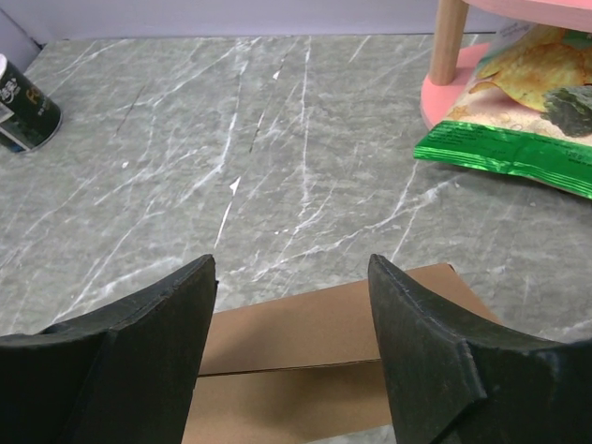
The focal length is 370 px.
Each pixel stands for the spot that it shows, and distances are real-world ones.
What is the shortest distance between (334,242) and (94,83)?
517 mm

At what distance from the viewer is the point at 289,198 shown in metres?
0.437

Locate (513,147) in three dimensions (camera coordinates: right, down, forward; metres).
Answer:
(0.197, -0.067, 0.326)

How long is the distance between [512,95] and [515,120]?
0.025 m

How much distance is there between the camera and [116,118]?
57.2 centimetres

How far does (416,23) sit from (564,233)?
14.23 inches

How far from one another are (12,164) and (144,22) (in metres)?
0.324

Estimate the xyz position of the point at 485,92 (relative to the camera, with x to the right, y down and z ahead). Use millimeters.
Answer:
(179, -123, 341)

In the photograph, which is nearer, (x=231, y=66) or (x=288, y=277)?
(x=288, y=277)

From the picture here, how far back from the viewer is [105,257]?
1.483 ft

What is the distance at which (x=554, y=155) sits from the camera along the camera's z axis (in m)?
0.307

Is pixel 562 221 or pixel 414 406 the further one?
pixel 562 221

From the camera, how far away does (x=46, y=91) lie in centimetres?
64.5

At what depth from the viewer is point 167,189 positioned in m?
0.482

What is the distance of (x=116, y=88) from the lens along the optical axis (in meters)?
0.608

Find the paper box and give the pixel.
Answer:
(324, 371)

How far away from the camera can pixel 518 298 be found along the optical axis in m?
0.335

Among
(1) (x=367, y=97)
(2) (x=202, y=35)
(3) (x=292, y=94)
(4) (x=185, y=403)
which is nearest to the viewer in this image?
(4) (x=185, y=403)
